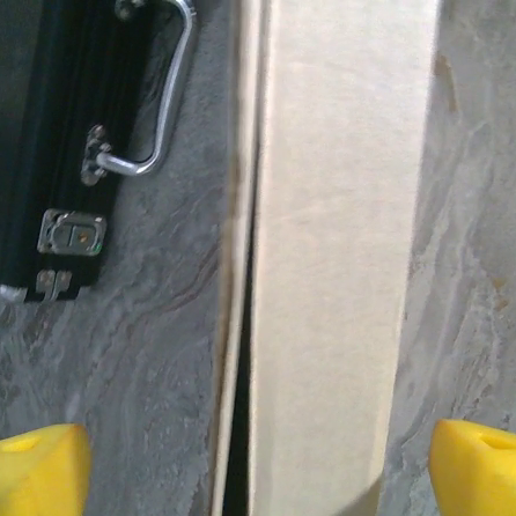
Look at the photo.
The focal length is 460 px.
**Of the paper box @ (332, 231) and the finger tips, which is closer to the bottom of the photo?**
The finger tips.

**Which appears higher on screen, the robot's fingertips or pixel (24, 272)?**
Pixel (24, 272).

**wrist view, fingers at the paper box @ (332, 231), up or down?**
up

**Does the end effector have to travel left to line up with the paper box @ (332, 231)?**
No.

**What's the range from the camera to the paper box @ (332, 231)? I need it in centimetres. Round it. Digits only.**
7

